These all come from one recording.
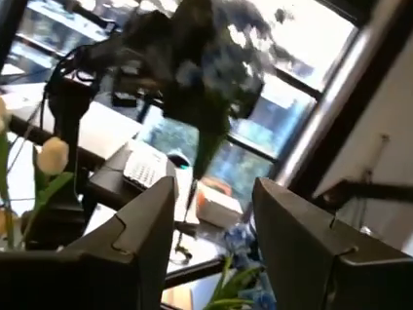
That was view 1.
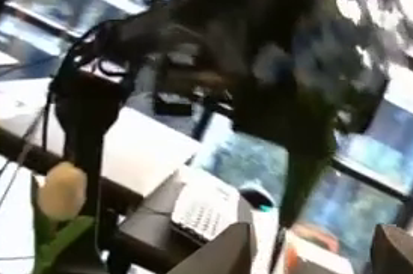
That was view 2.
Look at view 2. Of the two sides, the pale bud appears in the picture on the left.
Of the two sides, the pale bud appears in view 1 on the left.
